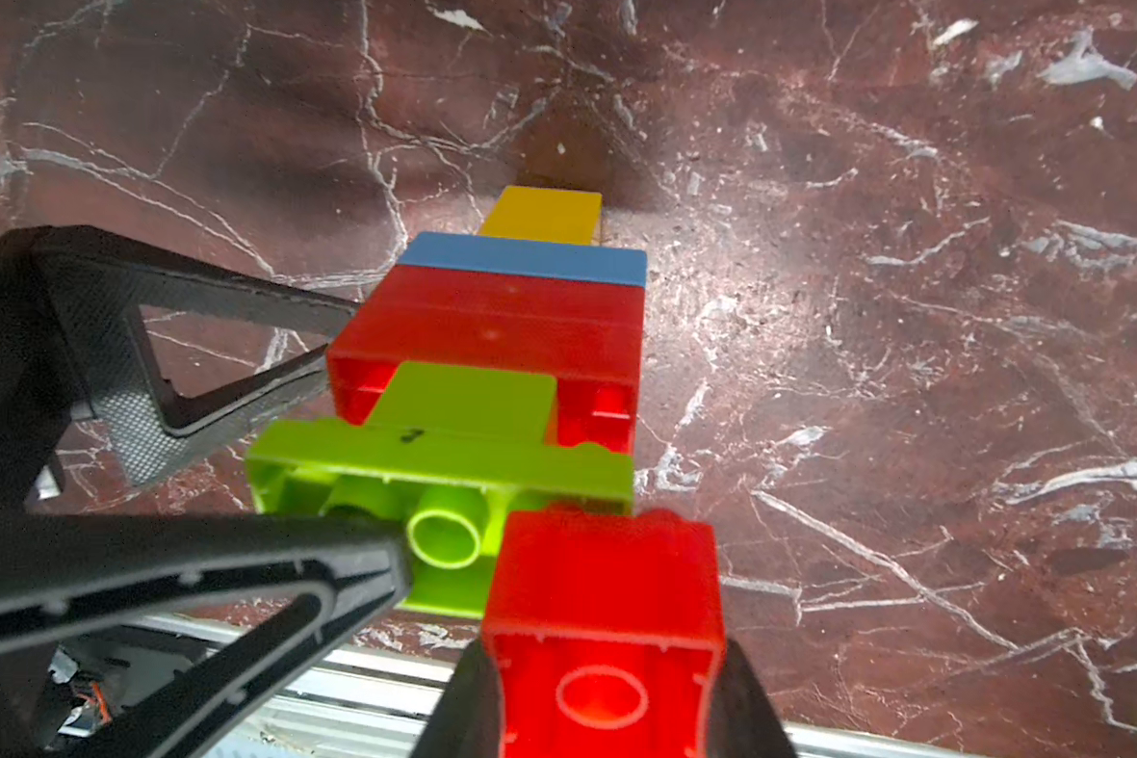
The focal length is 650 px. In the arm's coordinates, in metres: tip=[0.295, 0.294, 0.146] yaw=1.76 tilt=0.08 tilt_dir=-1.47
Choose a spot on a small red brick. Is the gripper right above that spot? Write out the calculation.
Small red brick: at (604, 593)
Where the gripper would land: (603, 668)
Offset right in the image ≈ -0.001 m
Offset up in the image ≈ 0.013 m
Image right, in the arm's axes = (cos(yaw), sin(yaw)) = (cos(1.76), sin(1.76)) = (-0.188, 0.982)
Image up, in the arm's axes = (-sin(yaw), cos(yaw)) = (-0.982, -0.188)
Move = offset right × image right + offset up × image up = -0.001 × (-0.188, 0.982) + 0.013 × (-0.982, -0.188) = (-0.013, -0.003) m
New position = tip + move = (0.295, 0.294) + (-0.013, -0.003) = (0.282, 0.291) m
Distance to move = √((-0.013)² + (-0.003)²) = 0.013 m
Lined up (within 0.02 m)? 0.013 < 0.02, so yes
